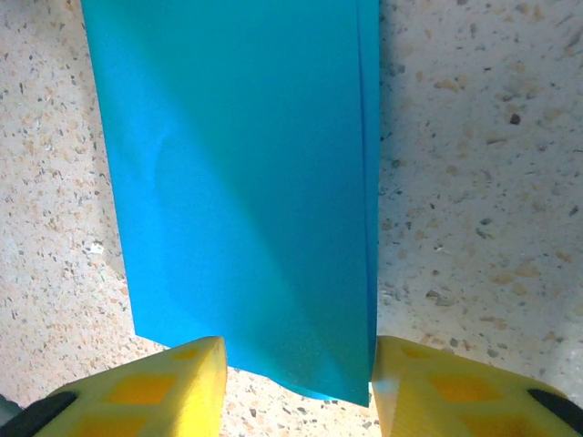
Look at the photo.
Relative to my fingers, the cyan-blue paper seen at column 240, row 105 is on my left.
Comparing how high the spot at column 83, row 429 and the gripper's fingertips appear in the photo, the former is lower.
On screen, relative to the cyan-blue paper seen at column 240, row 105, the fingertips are lower.
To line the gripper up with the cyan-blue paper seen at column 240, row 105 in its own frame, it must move 5.7 cm up.
